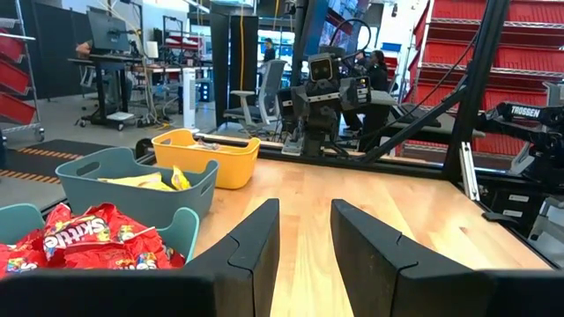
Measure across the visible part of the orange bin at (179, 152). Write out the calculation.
Actual size ≈ 19.1 cm
Edge pixels: (155, 152), (254, 165)
Size in the image = √((254 − 155)² + (165 − 152)²) = 100 px
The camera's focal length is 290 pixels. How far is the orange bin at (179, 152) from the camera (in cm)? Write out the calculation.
Depth = focal length × actual size / size in the image = 290 × 19.1 / 100 = 55.4 cm
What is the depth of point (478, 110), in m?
0.702
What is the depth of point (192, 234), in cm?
30.1
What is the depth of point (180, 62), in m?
4.763
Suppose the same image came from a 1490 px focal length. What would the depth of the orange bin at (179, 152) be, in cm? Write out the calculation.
Depth = focal length × actual size / size in the image = 1490 × 19.1 / 100 = 284.6 cm
